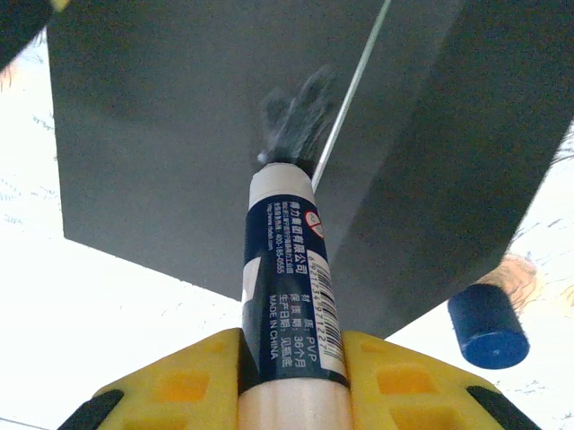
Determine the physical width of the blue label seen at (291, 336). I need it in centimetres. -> Around 2.2 cm.
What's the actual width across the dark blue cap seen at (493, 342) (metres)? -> Around 0.024 m.
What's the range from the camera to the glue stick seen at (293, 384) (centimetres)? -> Around 6.8 cm.
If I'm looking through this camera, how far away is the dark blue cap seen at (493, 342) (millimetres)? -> Around 132 mm.
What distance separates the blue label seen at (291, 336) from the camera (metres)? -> Around 0.075 m.
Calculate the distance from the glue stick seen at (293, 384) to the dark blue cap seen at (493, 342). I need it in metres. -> Around 0.102 m.
